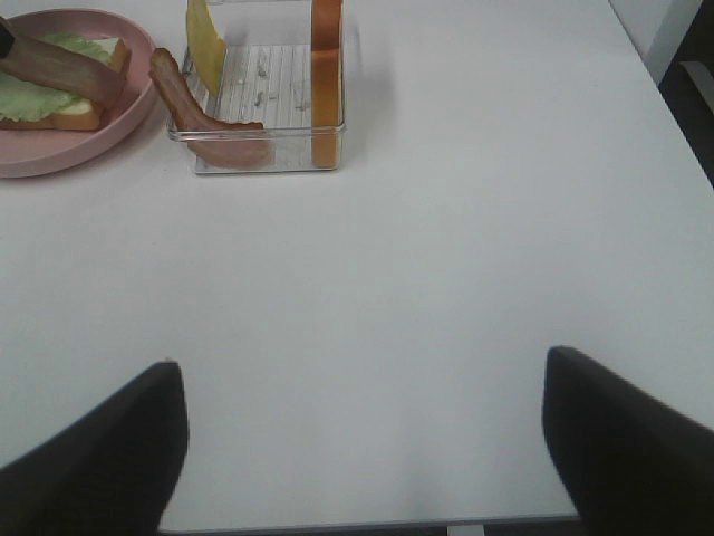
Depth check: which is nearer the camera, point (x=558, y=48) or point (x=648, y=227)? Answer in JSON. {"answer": "point (x=648, y=227)"}
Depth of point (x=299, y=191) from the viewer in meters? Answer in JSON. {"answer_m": 0.445}
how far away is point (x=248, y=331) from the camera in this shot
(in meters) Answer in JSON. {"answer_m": 0.374}
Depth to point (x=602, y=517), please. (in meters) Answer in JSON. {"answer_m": 0.098}
